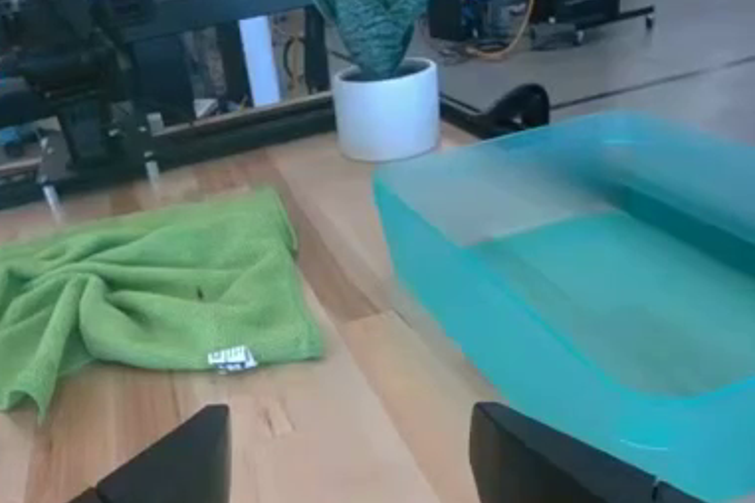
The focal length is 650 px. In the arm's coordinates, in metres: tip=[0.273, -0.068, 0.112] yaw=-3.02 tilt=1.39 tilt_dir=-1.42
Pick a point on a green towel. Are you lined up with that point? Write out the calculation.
Green towel: at (161, 286)
Going straight down, the gripper lands: below the picture
Offset right in the picture ≈ -0.115 m
Offset up in the picture ≈ 0.316 m
Picture right, in the arm's axes = (cos(yaw), sin(yaw)) = (cos(-3.02), sin(-3.02)) = (-0.993, -0.121)
Picture up, in the arm's axes = (-sin(yaw), cos(yaw)) = (0.121, -0.993)
Move = offset right × picture right + offset up × picture up = -0.115 × (-0.993, -0.121) + 0.316 × (0.121, -0.993) = (0.152, -0.300) m
New position = tip + move = (0.273, -0.068) + (0.152, -0.300) = (0.425, -0.368) m
Length of the move = √(0.152² + (-0.300)²) = 0.336 m
Lined up (within 0.02 m)? 0.336 ≥ 0.02, so no
